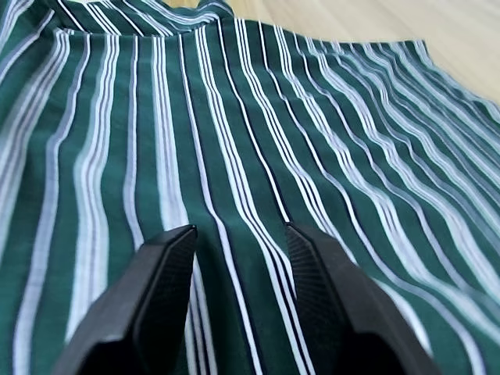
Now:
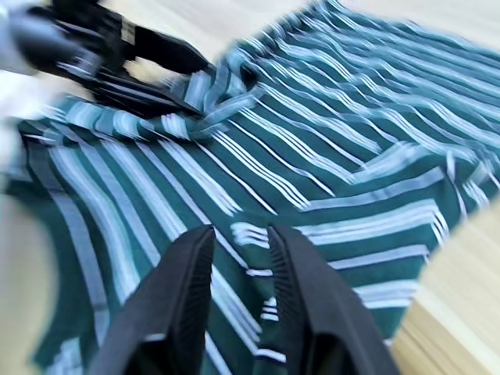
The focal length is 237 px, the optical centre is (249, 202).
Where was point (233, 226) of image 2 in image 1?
moved
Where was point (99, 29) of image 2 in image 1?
out of view
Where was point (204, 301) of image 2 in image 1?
on the gripper
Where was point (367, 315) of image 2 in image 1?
on the gripper
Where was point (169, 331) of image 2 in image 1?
on the gripper
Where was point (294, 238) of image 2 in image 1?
on the gripper
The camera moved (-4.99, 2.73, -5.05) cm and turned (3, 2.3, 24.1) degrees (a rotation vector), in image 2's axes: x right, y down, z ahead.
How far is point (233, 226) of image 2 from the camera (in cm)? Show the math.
In image 1: it moved, so can't triangulate
Depth by eye ≈ 15.9 cm
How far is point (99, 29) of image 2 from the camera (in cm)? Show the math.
In image 1: out of view, so can't triangulate
Depth by eye ≈ 21.2 cm
